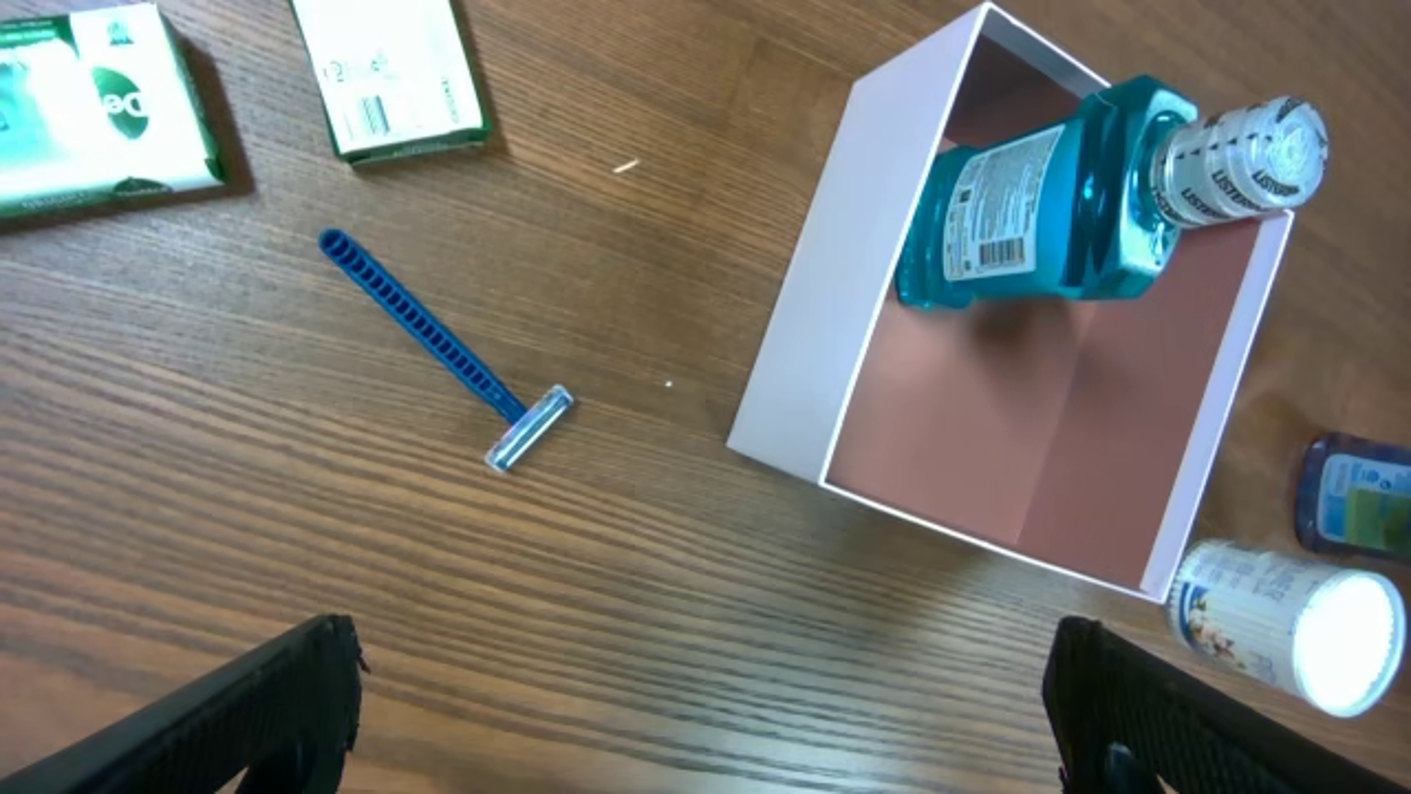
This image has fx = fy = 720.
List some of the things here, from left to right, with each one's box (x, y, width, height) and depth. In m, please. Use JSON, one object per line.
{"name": "green and white box", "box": [0, 4, 225, 212], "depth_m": 0.232}
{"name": "green and white box", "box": [291, 0, 198, 163], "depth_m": 0.260}
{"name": "blue razor", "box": [320, 229, 253, 243], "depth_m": 0.299}
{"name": "white open box", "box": [730, 4, 562, 598], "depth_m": 0.389}
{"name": "teal mouthwash bottle", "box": [895, 77, 432, 232], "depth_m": 0.249}
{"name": "teal mouthwash bottle", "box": [1294, 432, 117, 130], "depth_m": 0.453}

